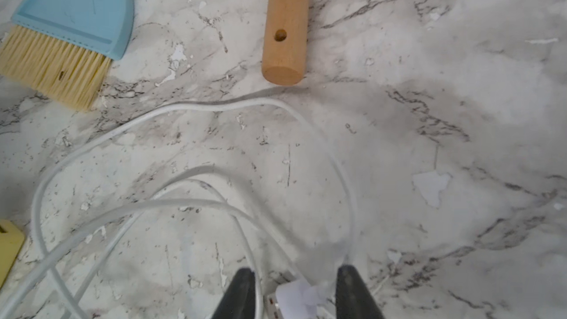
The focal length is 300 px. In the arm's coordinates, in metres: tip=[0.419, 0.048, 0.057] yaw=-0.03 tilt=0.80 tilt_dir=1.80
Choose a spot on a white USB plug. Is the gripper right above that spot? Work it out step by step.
White USB plug: at (293, 302)
Where the gripper would land: (315, 264)
Gap right in the picture ≈ -0.010 m
Gap up in the picture ≈ -0.014 m
Picture right, in the arm's axes = (cos(yaw), sin(yaw)) = (cos(-0.03), sin(-0.03)) = (1.000, -0.030)
Picture up, in the arm's axes = (-sin(yaw), cos(yaw)) = (0.030, 1.000)
Move = gap right * picture right + gap up * picture up = -0.010 * (1.000, -0.030) + (-0.014) * (0.030, 1.000) = (-0.010, -0.014) m
Target = tip + move = (0.419, 0.048) + (-0.010, -0.014) = (0.409, 0.034) m
Distance to move = sqrt((-0.010)^2 + (-0.014)^2) = 0.017 m
Lined up (within 0.02 m)? 0.017 < 0.02, so yes
